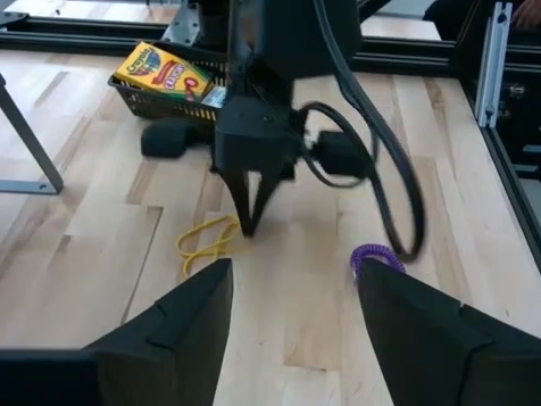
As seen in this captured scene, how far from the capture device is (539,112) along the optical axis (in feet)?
1.820

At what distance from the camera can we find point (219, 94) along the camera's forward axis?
46.0cm

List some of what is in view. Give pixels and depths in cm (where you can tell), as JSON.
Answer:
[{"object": "yellow-and-green crayon box", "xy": [163, 76], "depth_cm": 43.5}, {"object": "band", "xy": [201, 240]}]

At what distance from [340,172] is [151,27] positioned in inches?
17.48

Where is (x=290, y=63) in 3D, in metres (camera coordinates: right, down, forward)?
(0.012, -0.082, 0.216)

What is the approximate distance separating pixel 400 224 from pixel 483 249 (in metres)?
0.079

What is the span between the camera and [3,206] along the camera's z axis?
1.207ft

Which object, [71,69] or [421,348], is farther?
[71,69]

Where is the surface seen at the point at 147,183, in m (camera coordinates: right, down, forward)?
(-0.133, -0.021, 0.393)

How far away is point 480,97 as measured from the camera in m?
0.477

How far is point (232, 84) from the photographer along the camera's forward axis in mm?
284

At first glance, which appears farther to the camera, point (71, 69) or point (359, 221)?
point (71, 69)

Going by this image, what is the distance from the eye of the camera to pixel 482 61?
47.8 centimetres

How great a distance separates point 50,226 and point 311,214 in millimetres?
258

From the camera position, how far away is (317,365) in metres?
0.281

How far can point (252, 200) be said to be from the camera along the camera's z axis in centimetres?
37.0

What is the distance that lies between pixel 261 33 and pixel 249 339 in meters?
0.221
